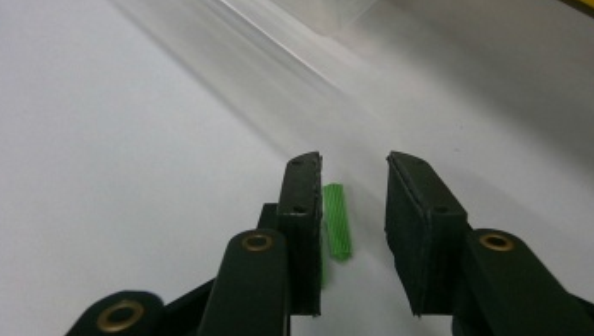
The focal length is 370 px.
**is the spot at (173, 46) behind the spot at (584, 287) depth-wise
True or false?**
True

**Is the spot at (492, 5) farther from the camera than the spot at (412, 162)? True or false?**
True

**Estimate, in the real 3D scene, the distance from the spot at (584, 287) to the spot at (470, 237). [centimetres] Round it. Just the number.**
7

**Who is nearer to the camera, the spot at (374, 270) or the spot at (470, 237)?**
spot at (470, 237)

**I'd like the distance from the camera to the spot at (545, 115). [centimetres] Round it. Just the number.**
13

